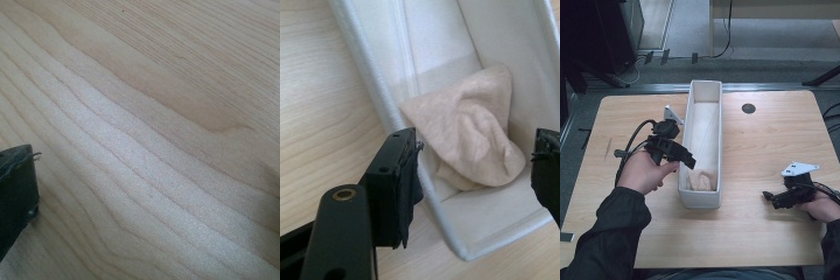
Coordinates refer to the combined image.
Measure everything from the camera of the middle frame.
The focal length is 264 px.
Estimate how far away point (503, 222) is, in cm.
16.6
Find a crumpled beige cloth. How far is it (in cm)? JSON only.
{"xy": [474, 130], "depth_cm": 19.9}
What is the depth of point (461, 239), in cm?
14.2
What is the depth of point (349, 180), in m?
0.214
